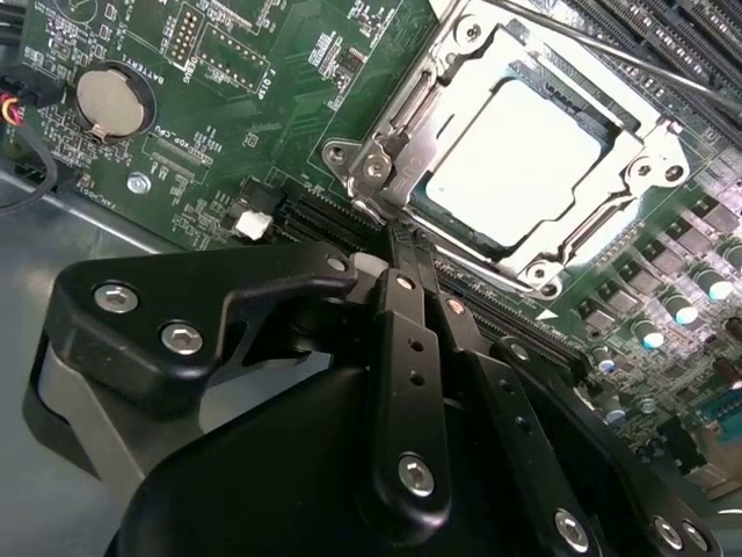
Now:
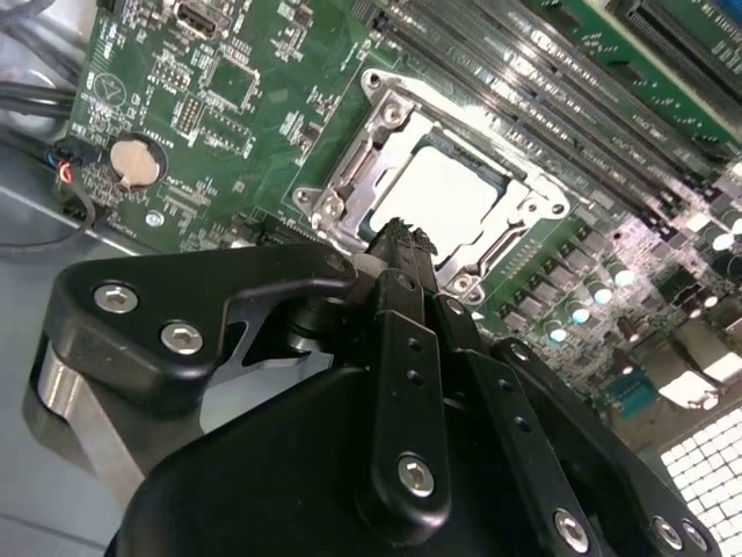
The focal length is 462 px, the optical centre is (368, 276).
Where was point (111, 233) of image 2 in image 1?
[82, 203]
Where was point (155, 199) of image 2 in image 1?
[140, 156]
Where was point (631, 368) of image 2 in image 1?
[740, 382]
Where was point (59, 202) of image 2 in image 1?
[11, 158]
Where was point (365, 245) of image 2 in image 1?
[416, 220]
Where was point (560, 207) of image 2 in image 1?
[677, 170]
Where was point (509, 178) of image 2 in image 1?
[619, 128]
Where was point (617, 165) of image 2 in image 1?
out of view
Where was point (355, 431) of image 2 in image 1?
on the gripper
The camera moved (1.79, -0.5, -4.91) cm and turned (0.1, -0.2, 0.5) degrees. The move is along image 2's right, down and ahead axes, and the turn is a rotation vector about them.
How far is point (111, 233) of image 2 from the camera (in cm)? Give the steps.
In image 1: (82, 203)
Lens distortion: small
Corrected for the turn = (82, 203) rotated by (-0.1, 0.2, -0.5) degrees = (84, 206)
Parallax in x = 84 - 111 = -27 px
Pixels from centre = 84 - 368 = -284 px
Depth = (focal length × move right - pixels from centre × move ahead) / parallax = (462 × 1.79 - (-284) × (-4.91)) / (-27) = (826.98 - 1394.44) / (-27) = -567.46 / (-27) = 21.0 cm
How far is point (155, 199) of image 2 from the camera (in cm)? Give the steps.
In image 1: (140, 156)
Lens distortion: small
Corrected for the turn = (140, 156) rotated by (-0.1, 0.2, -0.5) degrees = (141, 159)
Parallax in y = 159 - 199 = -40 px
Pixels from centre = 159 - 276 = -117 px
Depth = (focal length × move down - pixels from centre × move ahead) / parallax = (462 × (-0.5) - (-117) × (-4.91)) / (-40) = (-231 - 574.47) / (-40) = -805.47 / (-40) = 20.1 cm
